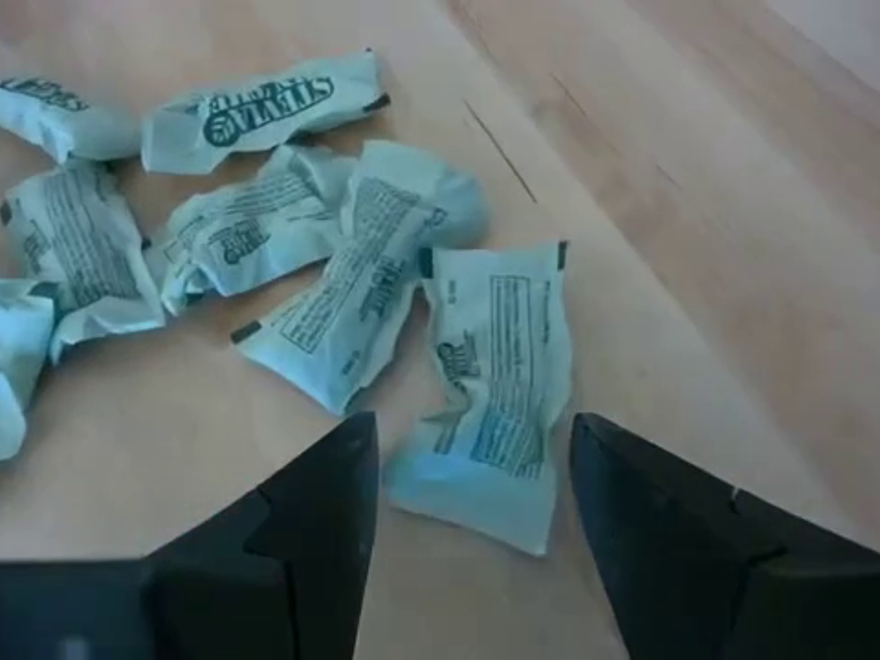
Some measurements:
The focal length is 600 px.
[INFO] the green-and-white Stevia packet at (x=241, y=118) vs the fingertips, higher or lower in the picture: higher
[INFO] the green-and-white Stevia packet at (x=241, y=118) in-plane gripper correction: 2 inches to the left, then 2 inches up
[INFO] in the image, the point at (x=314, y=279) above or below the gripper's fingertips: above
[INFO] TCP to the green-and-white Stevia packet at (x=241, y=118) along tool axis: 2 inches
